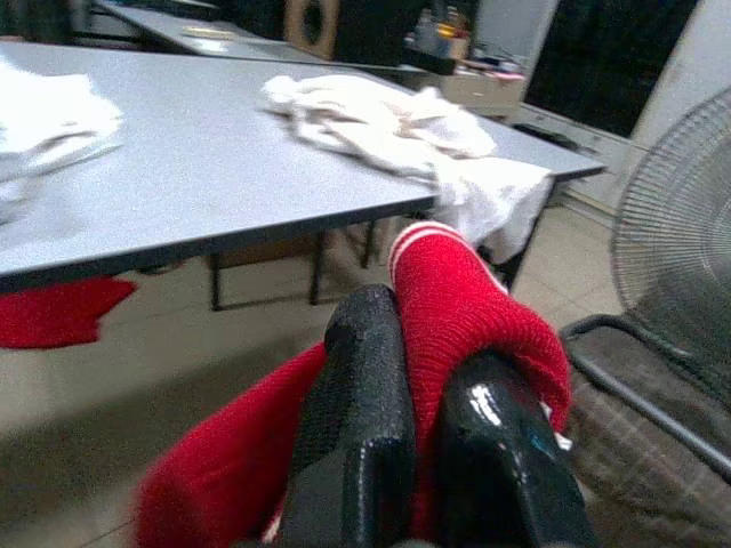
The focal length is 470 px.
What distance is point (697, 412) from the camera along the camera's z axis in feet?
2.617

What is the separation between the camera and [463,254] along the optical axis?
89 millimetres

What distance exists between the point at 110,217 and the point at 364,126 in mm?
384

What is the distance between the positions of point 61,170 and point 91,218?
101 mm

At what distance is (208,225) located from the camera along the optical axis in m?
0.411

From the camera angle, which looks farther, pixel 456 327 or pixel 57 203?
pixel 57 203

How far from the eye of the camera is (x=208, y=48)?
1113mm

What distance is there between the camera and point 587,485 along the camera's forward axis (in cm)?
78.6

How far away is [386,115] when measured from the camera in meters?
0.691

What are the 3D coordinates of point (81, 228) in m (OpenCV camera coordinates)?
(-0.232, -0.037, 0.369)

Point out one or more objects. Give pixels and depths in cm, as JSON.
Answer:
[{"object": "red garment", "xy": [468, 308], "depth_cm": 6.6}]

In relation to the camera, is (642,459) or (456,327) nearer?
(456,327)

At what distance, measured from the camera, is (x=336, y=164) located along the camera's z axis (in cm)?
59.4

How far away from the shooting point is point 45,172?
42.7 cm

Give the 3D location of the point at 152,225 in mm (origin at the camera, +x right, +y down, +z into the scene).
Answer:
(-186, -42, 394)

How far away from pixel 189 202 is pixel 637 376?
820 mm

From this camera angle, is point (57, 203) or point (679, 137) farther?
point (679, 137)

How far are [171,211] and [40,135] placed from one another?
0.488ft
